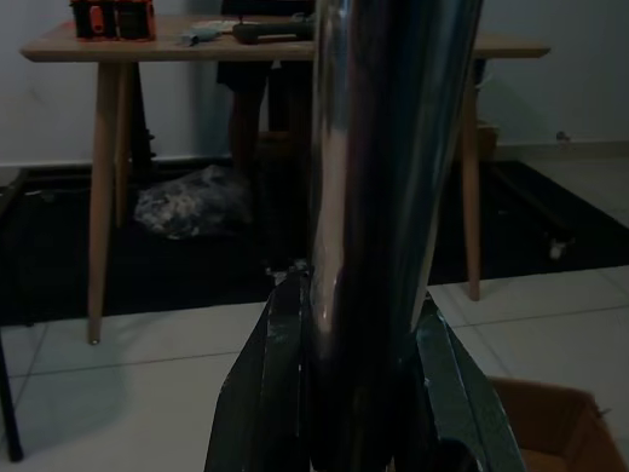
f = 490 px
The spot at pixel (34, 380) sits 983 millimeters from the camera.
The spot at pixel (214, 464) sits 64 millimeters from the camera.
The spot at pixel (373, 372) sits 70 millimeters from the camera.
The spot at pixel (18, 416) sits 912 millimeters from the camera.
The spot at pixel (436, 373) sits 68 millimeters from the camera.
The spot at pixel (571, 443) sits 823 millimeters from the camera.
